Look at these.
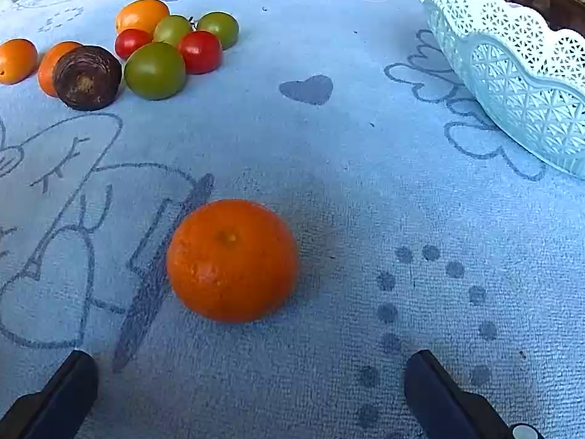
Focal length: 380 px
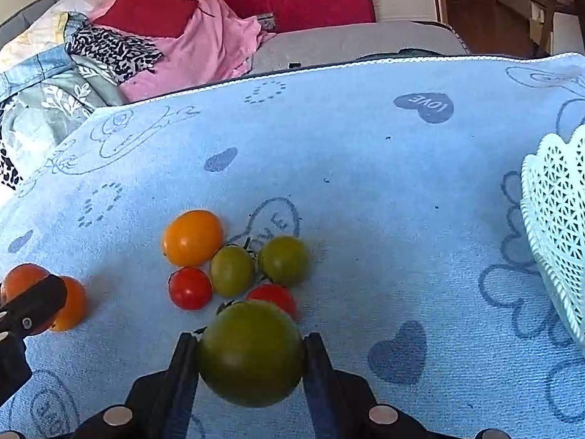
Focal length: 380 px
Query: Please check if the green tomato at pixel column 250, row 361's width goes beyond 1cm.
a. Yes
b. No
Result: a
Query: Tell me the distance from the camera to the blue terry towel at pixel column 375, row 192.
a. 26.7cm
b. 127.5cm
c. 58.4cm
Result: a
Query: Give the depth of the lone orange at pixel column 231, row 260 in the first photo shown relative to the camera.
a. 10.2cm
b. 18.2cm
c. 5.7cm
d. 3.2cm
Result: a
